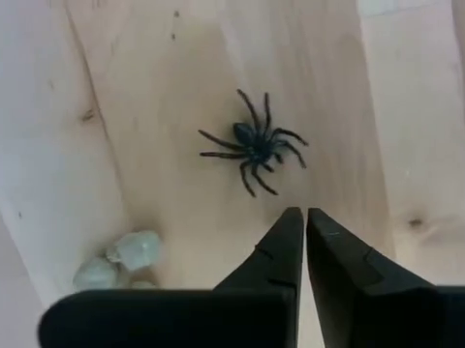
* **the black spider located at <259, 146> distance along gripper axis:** 0.5 cm
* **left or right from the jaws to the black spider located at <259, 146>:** Left
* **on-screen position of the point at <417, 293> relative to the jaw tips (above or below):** Below
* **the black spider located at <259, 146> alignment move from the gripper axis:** 1.7 cm left; 2.7 cm up
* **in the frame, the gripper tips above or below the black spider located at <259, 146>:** Below
